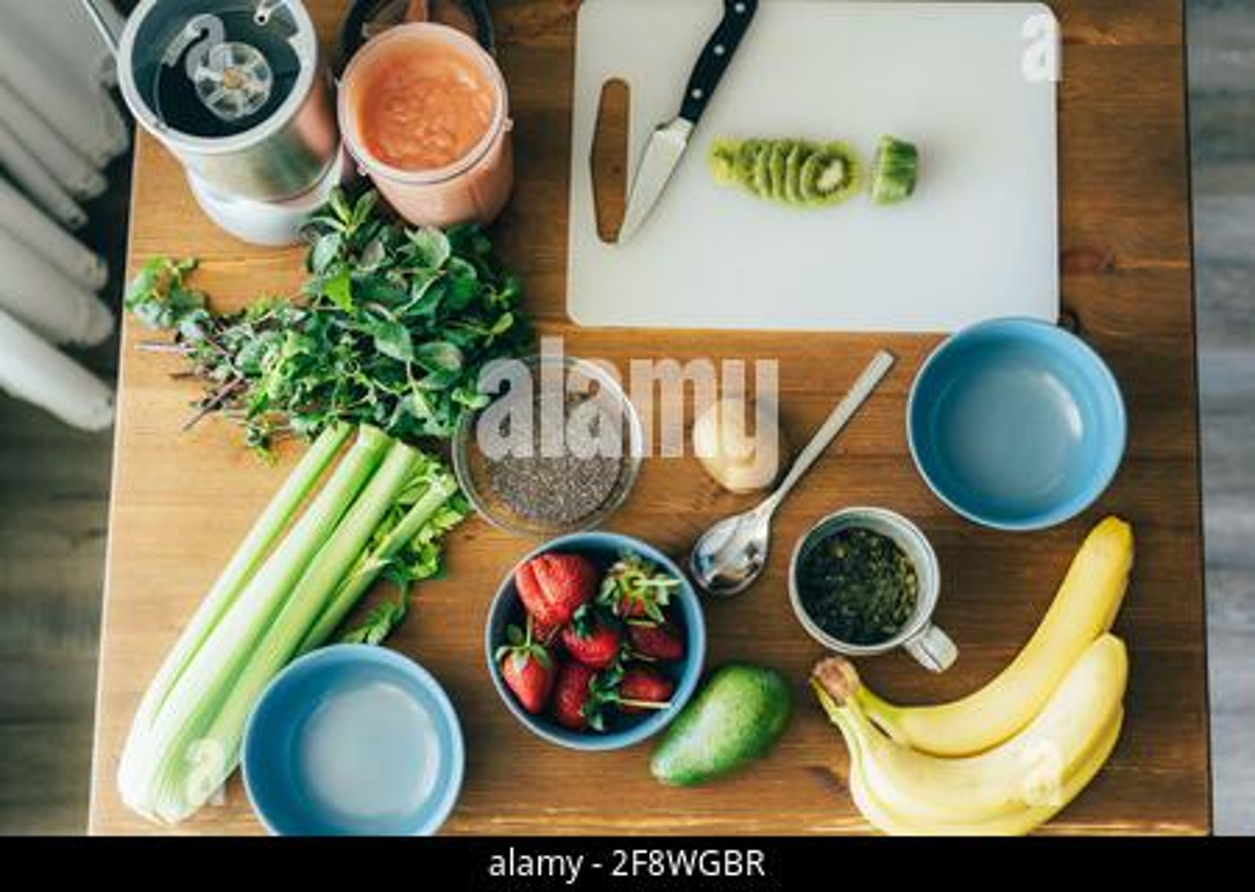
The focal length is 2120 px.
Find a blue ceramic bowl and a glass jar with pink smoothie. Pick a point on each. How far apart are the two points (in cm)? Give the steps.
Blue ceramic bowl: at (352, 748), depth: about 137.4 cm
Glass jar with pink smoothie: at (430, 124), depth: about 132.8 cm
Gap in the image plane: about 40.2 cm
Depth gap = 137.4 - 132.8 = 4.6 cm
Distance = sqrt(gap in the image plane^2 + depth gap^2) = sqrt(40.2^2 + 4.6^2) = 40.5 cm
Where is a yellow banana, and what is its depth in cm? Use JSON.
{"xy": [994, 767], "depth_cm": 134.4}
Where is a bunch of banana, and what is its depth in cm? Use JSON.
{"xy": [999, 723], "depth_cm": 136.5}
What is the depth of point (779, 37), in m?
1.444
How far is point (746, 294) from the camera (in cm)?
142.6
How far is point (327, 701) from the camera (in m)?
1.375
